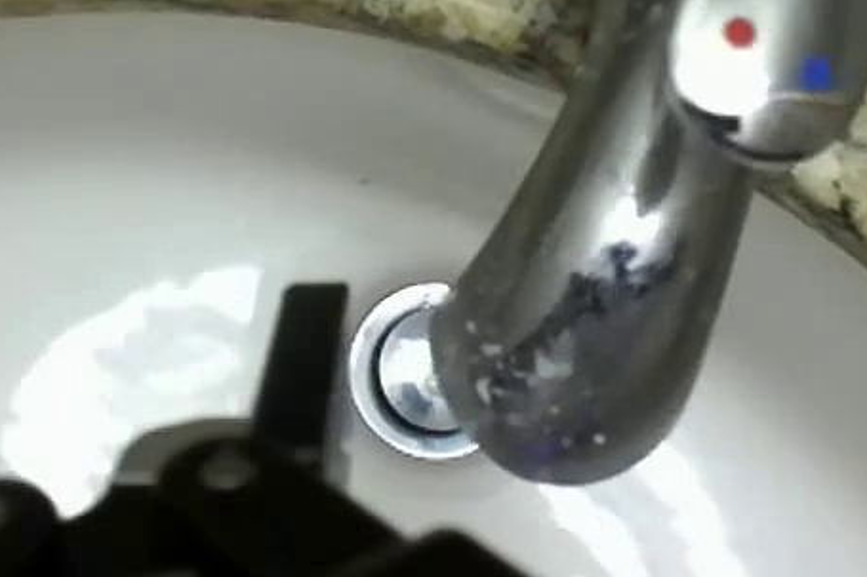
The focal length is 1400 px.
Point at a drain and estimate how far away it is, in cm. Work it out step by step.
Pixel: (389, 368)
Opposite edges: (390, 294), (418, 457)
Apparent size = sqrt((418 - 390)**2 + (457 - 294)**2) = 165 px
Real size ~ 4.8 cm
Depth = focal length * real size / apparent size = 1400 * 4.8 / 165 = 40.7 cm
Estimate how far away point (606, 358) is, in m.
0.198
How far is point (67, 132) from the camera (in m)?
0.391
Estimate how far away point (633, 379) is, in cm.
20.0
